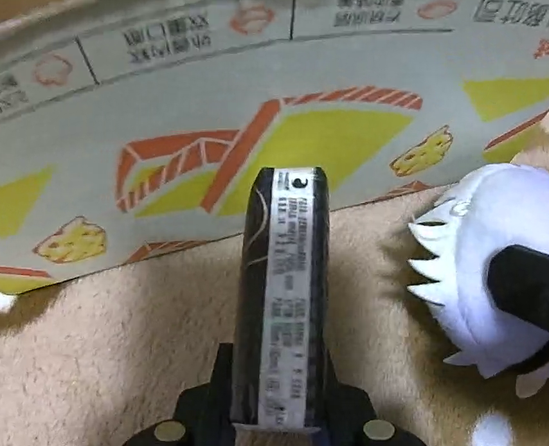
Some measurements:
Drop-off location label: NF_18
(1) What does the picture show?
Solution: A black gripper holds a slim dark package over a tan, fuzzy surface in front of a printed box.
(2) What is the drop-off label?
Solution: The drop-off label is NF_18.
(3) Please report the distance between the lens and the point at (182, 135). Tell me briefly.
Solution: The depth is 94 mm.
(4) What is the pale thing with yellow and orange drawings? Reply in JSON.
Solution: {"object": "printed box"}
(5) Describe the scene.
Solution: A gripper holds a narrow dark package with a white printed label strip down its side. Below it is a tan, fuzzy surface, and behind it stands a pale box printed with yellow and orange drawings and upside-down Chinese text. On the right is a white, spiky-edged object with a black part.
